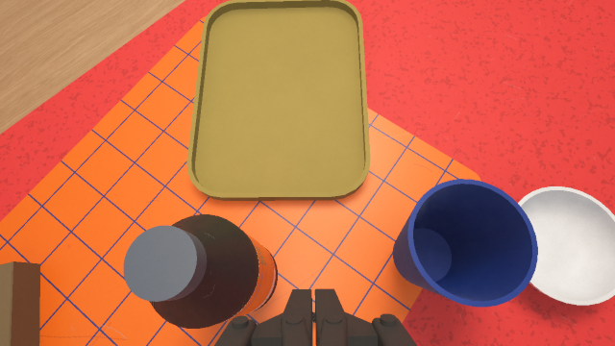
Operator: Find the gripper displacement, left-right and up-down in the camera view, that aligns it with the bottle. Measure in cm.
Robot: left 5.2 centimetres and up 1.4 centimetres
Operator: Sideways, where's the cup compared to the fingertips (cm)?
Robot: right 11.7 centimetres
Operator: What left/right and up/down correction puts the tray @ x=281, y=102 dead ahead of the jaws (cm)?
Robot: left 3.0 centimetres and up 10.2 centimetres
